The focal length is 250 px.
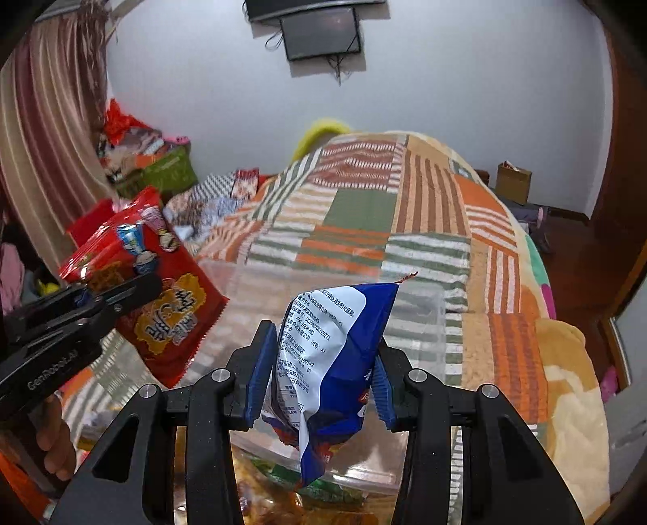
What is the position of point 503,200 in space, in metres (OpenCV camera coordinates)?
(0.998, -0.363, 1.021)

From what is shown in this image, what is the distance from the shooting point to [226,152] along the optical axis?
148.6cm

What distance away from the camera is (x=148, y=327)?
0.439 feet

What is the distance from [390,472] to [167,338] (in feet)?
0.620

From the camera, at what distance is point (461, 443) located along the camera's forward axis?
138 mm

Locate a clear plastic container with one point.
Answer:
(421, 307)

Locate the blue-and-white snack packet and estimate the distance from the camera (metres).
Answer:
(324,364), 0.091 metres

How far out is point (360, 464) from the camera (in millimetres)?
143

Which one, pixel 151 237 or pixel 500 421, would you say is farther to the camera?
pixel 151 237

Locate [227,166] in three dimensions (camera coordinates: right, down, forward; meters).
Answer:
(-0.610, -0.707, 1.558)

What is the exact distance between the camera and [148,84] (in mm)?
1116

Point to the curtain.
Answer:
(45, 153)

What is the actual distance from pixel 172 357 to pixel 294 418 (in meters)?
0.109

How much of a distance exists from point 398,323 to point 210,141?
170.2 centimetres

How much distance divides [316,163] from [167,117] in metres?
1.569

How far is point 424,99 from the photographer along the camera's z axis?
1.043 metres

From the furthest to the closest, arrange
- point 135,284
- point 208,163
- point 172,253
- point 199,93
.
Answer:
point 208,163 > point 199,93 > point 172,253 > point 135,284

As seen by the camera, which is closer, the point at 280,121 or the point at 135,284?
the point at 135,284

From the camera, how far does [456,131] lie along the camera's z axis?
1.113m

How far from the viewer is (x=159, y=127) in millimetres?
1376
